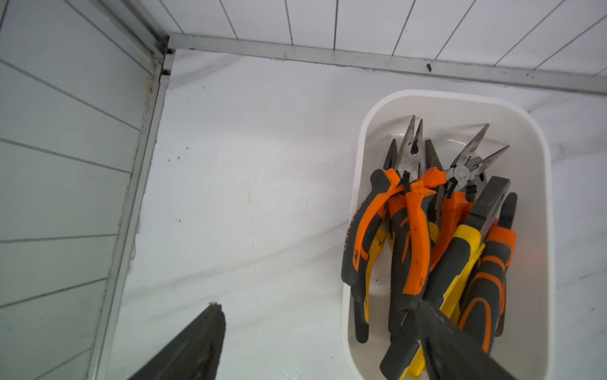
(1) I need to know which of the storage box located at (460,96) and the pliers located at (414,230) is closer to the gripper fingertips.
[A] the pliers [B] the storage box
Solution: [A] the pliers
